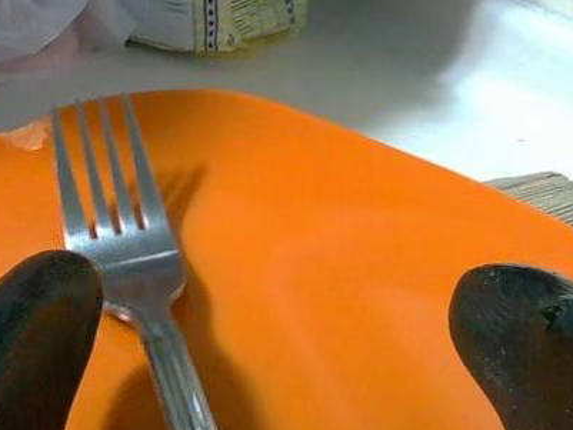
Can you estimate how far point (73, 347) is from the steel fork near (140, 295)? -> I'd say 3.9 centimeters.
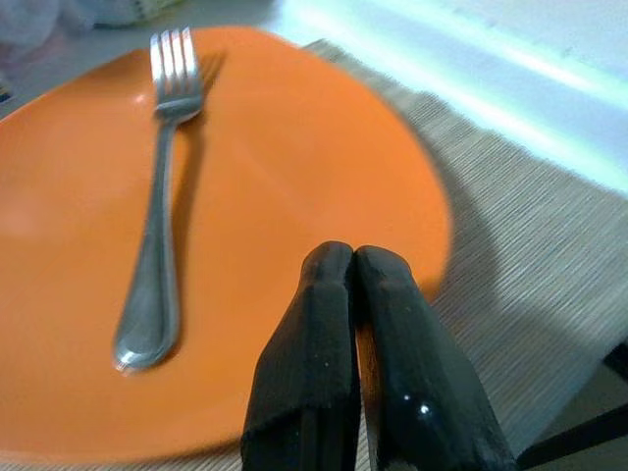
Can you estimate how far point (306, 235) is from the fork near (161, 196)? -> I'd say 7.1 centimeters.
